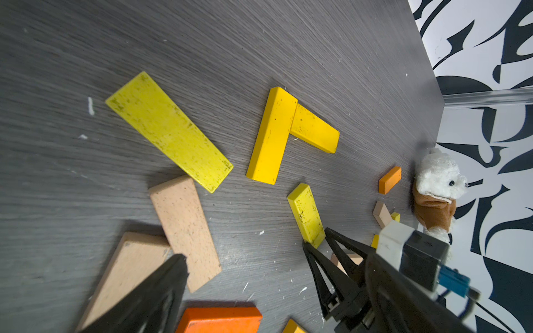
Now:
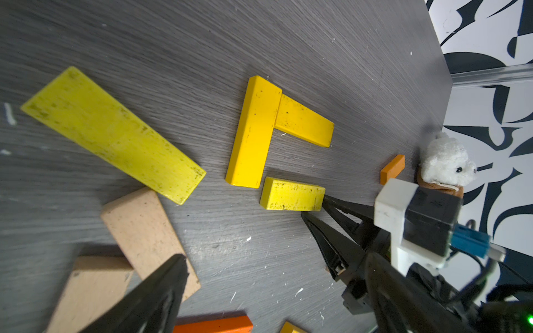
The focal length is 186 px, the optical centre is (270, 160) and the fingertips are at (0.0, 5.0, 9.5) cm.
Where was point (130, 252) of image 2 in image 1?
[169, 230]
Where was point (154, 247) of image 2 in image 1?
[188, 228]
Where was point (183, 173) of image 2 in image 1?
[216, 165]
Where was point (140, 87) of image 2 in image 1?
[186, 91]
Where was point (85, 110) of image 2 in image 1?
[149, 106]
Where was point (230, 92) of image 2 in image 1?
[254, 100]
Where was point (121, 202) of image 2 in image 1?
[166, 185]
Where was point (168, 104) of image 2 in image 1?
[205, 106]
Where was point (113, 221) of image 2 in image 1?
[159, 201]
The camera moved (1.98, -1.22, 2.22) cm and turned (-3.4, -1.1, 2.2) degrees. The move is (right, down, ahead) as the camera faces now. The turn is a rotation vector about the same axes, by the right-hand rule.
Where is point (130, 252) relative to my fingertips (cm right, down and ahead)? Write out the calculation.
In image 1: (169, 230)
Lens distortion: small
Without the rotation = (169, 230) rotated by (3.4, 1.1, -2.2) degrees = (178, 221)
Shift in x = 178 − 130 = 48 px
Pixels from centre = 178 − 270 = -92 px
Depth = (focal length × move right − pixels from centre × move ahead) / shift = (186 × 1.98 − (-92) × 2.22) / 48 = (368.28 − (-204.24)) / 48 = 572.52 / 48 = 11.9 cm
Right of the camera ≈ -9.0 cm
Down from the camera ≈ 5.5 cm
From the fingertips = (right, down, depth) − fingertips = (-9.0, 5.5, 11.9) − (0.0, 5.0, 9.5) = (-9.0, 0.5, 2.4) cm
Would the fingertips close on that exact spot? no
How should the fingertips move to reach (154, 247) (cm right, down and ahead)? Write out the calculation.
In image 1: (188, 228)
Lens distortion: small
Without the rotation = (188, 228) rotated by (3.4, 1.1, -2.2) degrees = (196, 218)
Shift in x = 196 − 154 = 42 px
Pixels from centre = 196 − 270 = -74 px
Depth = (focal length × move right − pixels from centre × move ahead) / shift = (186 × 1.98 − (-74) × 2.22) / 42 = (368.28 − (-164.28)) / 42 = 532.56 / 42 = 12.7 cm
Right of the camera ≈ -8.0 cm
Down from the camera ≈ 5.6 cm
From the fingertips = (right, down, depth) − fingertips = (-8.0, 5.6, 12.7) − (0.0, 5.0, 9.5) = (-8.0, 0.6, 3.2) cm
Would the fingertips close on that exact spot? no
